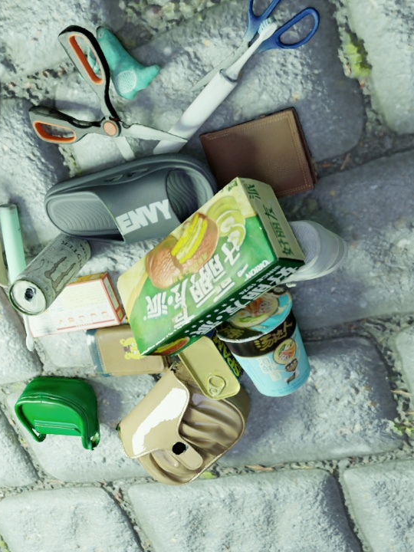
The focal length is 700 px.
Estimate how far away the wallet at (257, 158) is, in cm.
85.0
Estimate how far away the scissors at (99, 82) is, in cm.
87.2
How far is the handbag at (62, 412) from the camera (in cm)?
114.2
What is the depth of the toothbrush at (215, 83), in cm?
82.2
